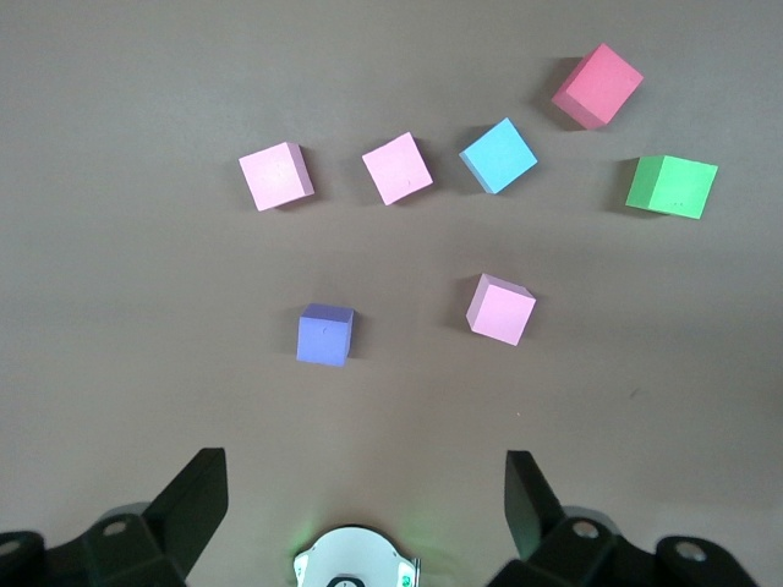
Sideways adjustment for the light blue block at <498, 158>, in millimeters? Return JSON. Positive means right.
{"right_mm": 125}

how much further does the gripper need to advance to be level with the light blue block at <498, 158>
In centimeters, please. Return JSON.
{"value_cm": 38.2}

